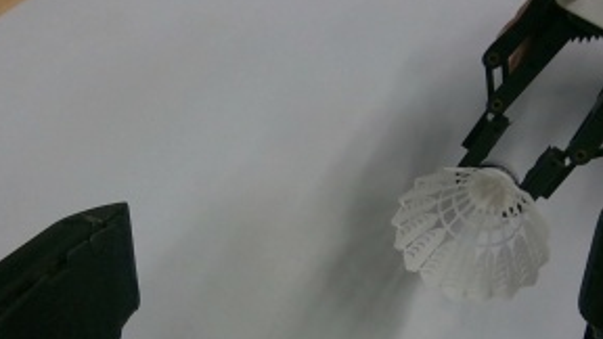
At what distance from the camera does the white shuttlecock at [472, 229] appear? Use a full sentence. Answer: The camera's distance to the white shuttlecock at [472, 229] comes out to 23.2 centimetres.
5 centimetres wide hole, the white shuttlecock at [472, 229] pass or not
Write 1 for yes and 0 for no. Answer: 0
